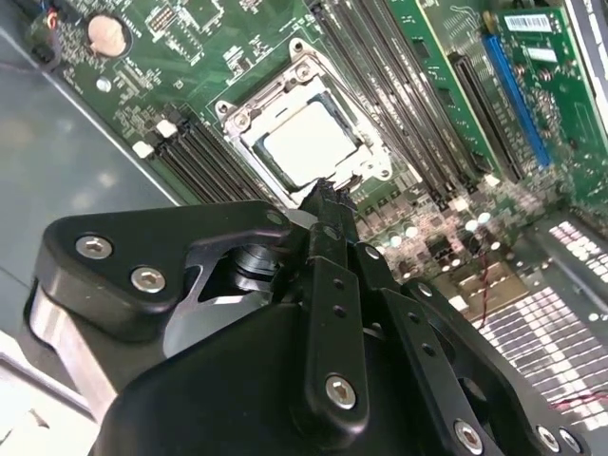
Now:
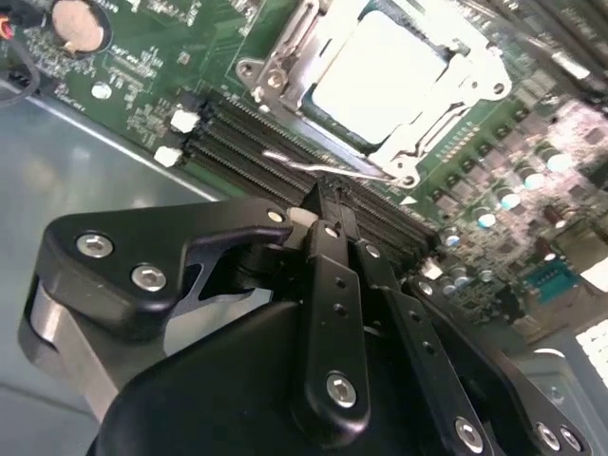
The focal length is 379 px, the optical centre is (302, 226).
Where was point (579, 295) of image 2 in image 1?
hidden
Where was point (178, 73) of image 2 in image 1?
[170, 93]
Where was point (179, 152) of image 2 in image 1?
[151, 149]
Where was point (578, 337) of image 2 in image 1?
hidden
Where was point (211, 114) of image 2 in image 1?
[187, 130]
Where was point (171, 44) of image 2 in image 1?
[172, 72]
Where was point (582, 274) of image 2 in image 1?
hidden
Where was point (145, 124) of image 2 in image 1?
[129, 120]
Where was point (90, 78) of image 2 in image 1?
[98, 73]
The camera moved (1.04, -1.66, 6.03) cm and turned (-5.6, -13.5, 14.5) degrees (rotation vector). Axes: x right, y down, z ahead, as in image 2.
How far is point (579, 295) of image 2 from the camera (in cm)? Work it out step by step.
Same point in image 1: hidden, so can't triangulate
Depth by eye ≈ 20.5 cm
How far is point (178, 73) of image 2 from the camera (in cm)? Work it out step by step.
Same point in image 1: (170, 93)
Lens distortion: small
Without the rotation = (170, 93) rotated by (5.6, 13.5, -14.5) degrees = (228, 86)
Disparity in x = 228 - 178 = 50 px
Pixels from centre = 228 - 302 = -74 px
Depth = (focal length · move right - pixels from centre · move ahead) / disparity = (379 · 1.04 - (-74) · 6.03) / 50 = (394.16 - (-446.22)) / 50 = 840.38 / 50 = 16.8 cm
